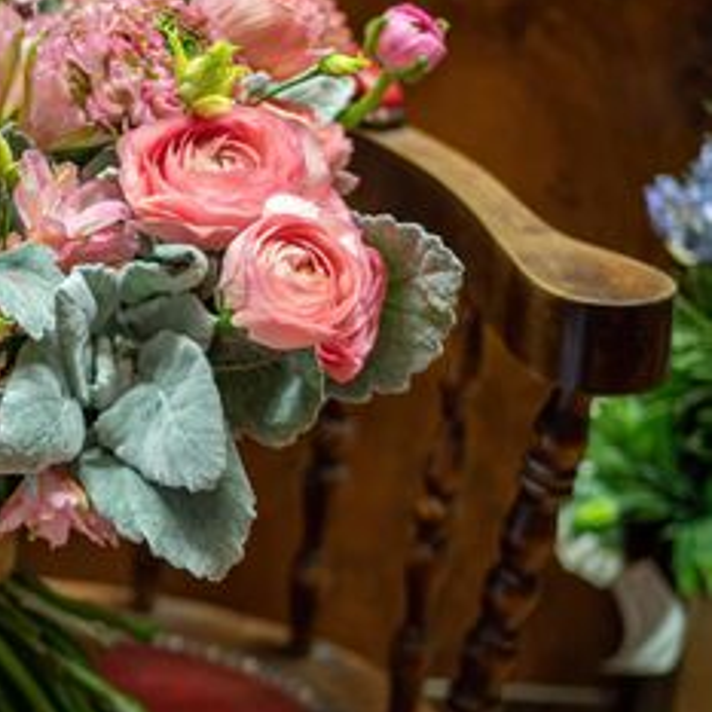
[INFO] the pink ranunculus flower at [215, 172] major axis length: 0.064 m
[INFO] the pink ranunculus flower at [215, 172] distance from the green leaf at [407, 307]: 0.084 m
